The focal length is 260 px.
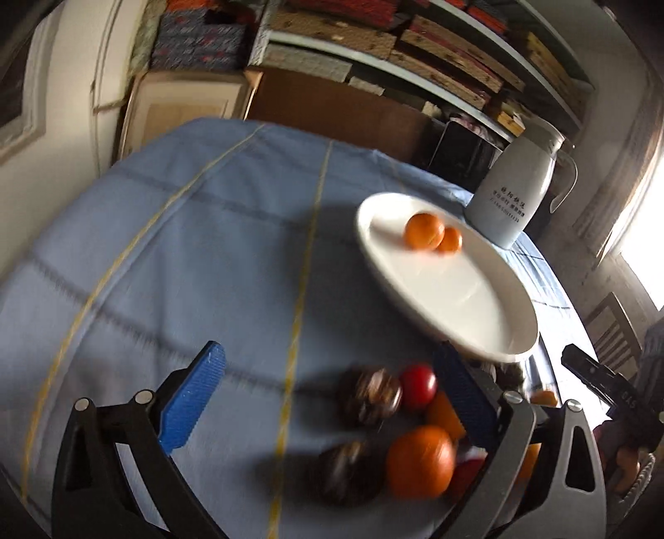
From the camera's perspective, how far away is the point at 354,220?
31.0cm

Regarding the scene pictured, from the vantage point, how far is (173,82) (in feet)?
2.425

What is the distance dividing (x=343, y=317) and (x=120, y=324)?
0.553 feet

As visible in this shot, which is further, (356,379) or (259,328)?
(259,328)

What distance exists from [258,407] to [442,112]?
1.434 metres

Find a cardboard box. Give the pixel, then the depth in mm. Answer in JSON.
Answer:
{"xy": [308, 63], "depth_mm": 851}

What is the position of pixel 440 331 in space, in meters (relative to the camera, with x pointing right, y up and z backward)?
(0.079, -0.041, -0.165)

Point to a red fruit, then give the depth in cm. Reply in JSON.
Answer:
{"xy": [418, 385], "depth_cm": 14.7}

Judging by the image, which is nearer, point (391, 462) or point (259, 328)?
point (391, 462)

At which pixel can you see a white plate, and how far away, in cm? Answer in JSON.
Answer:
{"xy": [456, 299], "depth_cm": 25.3}

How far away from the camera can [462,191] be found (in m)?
0.620

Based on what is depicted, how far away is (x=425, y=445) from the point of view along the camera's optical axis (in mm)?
102

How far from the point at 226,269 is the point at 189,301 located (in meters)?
0.042

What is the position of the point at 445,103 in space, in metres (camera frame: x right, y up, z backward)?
(0.598, 0.866, -0.984)

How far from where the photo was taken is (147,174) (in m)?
0.244

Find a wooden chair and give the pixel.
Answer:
(613, 327)

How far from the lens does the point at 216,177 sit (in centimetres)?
28.6

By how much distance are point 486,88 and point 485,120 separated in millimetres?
186

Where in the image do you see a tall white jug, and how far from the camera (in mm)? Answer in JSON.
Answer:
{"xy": [515, 191], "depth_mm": 385}

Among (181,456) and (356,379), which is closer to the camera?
(181,456)

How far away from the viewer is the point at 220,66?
0.824 metres

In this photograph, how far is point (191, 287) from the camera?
171 mm
